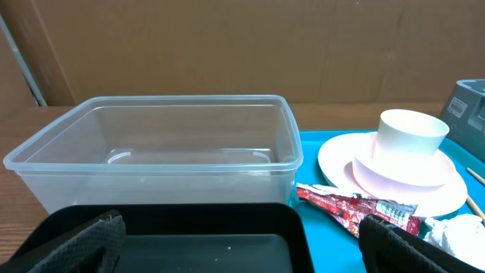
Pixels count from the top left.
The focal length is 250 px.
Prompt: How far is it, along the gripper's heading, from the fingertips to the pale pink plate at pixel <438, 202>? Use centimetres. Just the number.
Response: 15.3

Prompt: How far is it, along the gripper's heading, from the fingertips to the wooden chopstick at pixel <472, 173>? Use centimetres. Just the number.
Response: 23.0

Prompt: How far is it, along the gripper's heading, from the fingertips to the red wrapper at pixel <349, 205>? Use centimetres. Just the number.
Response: 14.7

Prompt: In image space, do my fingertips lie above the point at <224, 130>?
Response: no

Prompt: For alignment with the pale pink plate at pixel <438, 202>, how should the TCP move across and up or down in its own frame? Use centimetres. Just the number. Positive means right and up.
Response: (23.0, -12.2)

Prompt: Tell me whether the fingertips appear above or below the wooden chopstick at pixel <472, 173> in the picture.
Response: below

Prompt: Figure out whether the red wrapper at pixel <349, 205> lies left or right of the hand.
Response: right

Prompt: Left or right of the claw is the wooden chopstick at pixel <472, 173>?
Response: right

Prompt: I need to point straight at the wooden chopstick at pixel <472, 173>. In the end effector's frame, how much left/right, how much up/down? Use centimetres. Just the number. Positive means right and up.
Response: (33.8, -13.3)

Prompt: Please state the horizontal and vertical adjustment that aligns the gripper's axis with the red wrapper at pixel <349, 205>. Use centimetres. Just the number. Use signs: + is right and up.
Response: (12.2, -12.2)

